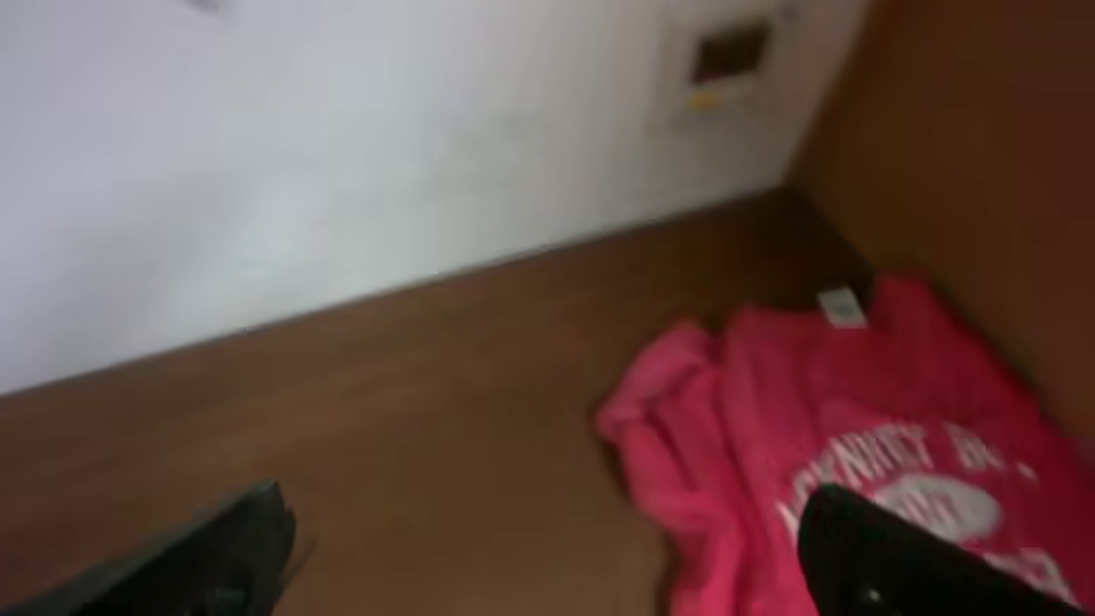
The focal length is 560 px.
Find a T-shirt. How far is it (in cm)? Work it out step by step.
Location: (789, 404)
Edge pixels: (620, 451), (1065, 440)
Size in the image = sqrt((1065 - 620)**2 + (451 - 440)**2) = 445 px
Physical size ~ 40.9 cm
Distance = focal length * physical size / size in the image = 560 * 40.9 / 445 = 51.5 cm
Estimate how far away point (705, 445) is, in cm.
49.6
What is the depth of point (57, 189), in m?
0.408
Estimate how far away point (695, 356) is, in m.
0.563
